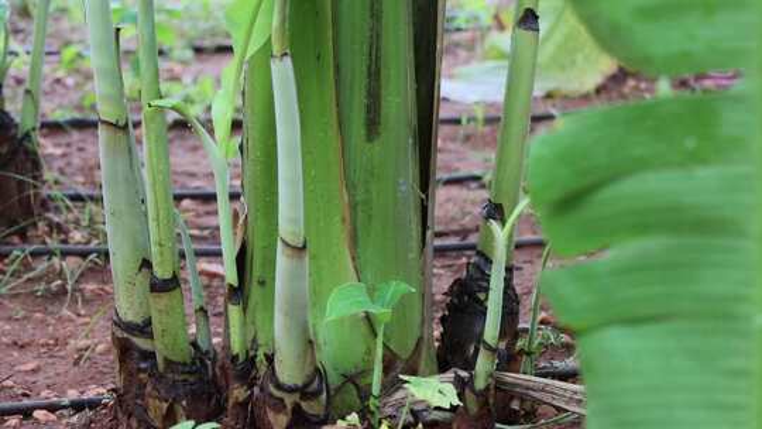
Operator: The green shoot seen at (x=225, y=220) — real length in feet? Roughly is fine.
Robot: 1 ft
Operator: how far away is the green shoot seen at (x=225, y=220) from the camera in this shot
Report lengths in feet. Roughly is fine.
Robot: 8 ft
